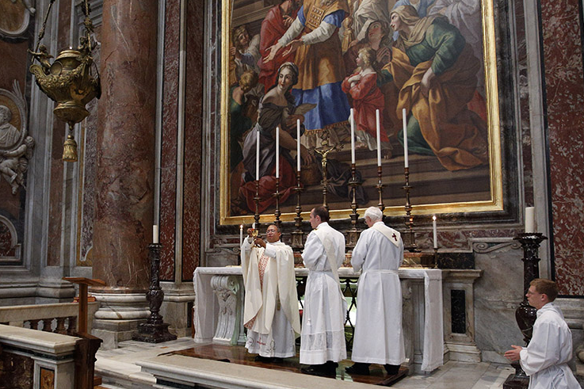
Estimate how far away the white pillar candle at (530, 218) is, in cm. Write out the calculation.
Edge pixels: (529, 206), (529, 232)
Real size ≈ 23.8 cm
Size in the image = 232 − 206 = 26 px
Focal length ≈ 500 px
Distance from the camera = focal length × real size ÷ size in the image = 500 × 23.8 ÷ 26 = 457.7 cm
